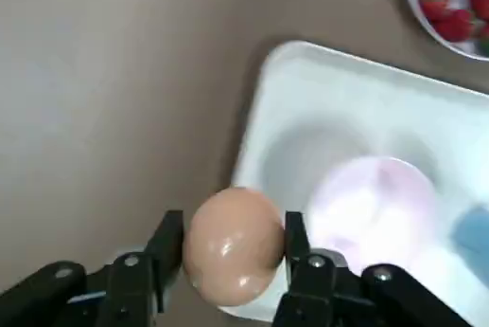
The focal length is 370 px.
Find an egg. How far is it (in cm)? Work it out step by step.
Position in the image: (233, 240)
Opposite edges: (233, 188), (233, 305)
Apparent span = 305 − 188 = 117 px
Real span ≈ 4.4 cm
Distance = focal length × real span ÷ apparent span = 370 × 4.4 ÷ 117 = 13.9 cm
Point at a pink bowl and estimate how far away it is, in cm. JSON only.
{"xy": [372, 209], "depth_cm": 34.6}
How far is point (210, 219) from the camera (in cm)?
14.2
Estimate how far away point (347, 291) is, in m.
0.10
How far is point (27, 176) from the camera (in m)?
0.32
